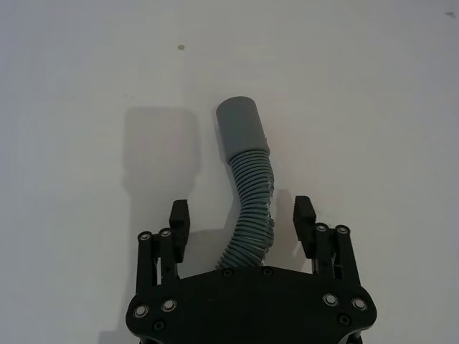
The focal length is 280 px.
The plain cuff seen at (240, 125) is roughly 3 cm across.
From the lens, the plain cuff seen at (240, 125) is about 18 cm away.
